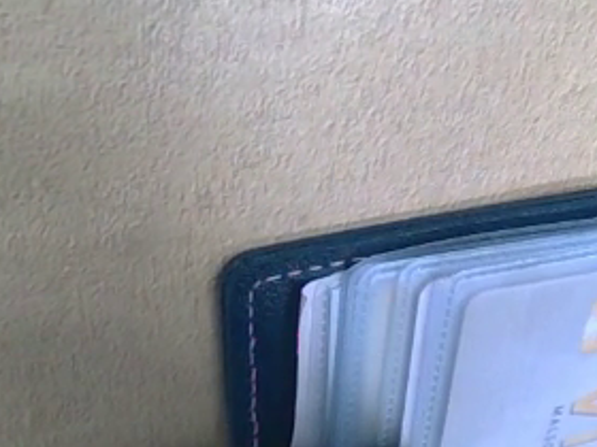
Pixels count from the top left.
Input: What depth does the camera see the spot at pixel [581, 407] at?
Output: ~149 mm.
Input: Q: distance between the spot at pixel [297, 294] and the spot at pixel [581, 407]?
Output: ~57 mm.
Input: Depth reading at the spot at pixel [470, 377]?
Output: ~136 mm.
Input: Between the spot at pixel [408, 416] and the spot at pixel [399, 307], how far is it?
Output: ~21 mm.
Input: Depth of the spot at pixel [171, 390] from the viewer?
Output: ~131 mm.
Input: what is distance of the spot at pixel [399, 307] to the camera
Output: ~127 mm.
Input: What's the z-distance of the spot at pixel [90, 124] from the camera?
Output: ~105 mm.
Input: The spot at pixel [297, 294] is how far from the camera?
Output: ~126 mm.
